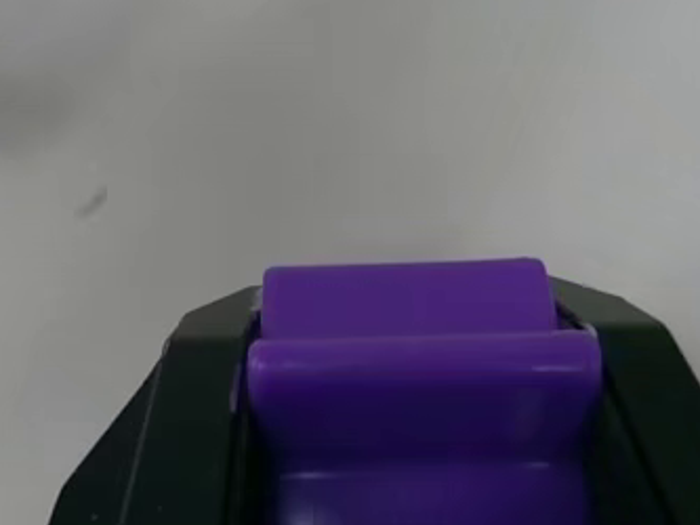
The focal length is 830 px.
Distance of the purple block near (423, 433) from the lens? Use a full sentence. Measured from the camera, the purple block near (423, 433) is 7.1 cm away.
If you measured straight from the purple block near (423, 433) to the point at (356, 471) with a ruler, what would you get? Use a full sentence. The purple block near (423, 433) and the point at (356, 471) sit about 0.7 cm from each other.
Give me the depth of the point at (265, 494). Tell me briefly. The depth at the point at (265, 494) is 7.3 cm.
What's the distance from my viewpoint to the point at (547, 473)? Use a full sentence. The point at (547, 473) appears at a camera distance of 7.3 cm.
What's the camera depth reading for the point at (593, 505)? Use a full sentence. Measured from the camera, the point at (593, 505) is 7.0 cm away.
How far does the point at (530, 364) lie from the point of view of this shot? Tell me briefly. The depth at the point at (530, 364) is 6.8 cm.
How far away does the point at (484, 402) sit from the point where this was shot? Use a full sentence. The camera sees the point at (484, 402) at a depth of 6.9 cm.
